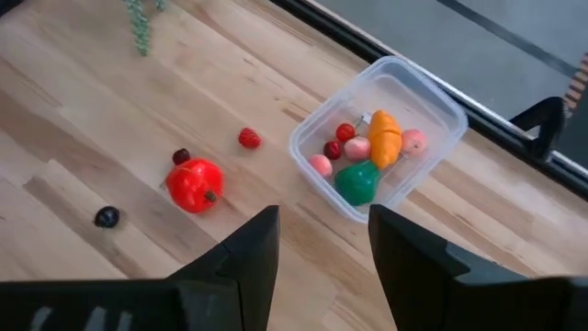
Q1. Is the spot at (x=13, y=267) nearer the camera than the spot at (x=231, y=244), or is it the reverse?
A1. the spot at (x=231, y=244)

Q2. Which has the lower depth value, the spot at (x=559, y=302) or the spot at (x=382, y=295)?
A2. the spot at (x=559, y=302)

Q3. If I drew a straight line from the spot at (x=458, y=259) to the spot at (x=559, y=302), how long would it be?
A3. 2.9 centimeters

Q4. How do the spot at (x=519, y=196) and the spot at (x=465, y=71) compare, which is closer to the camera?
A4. the spot at (x=519, y=196)

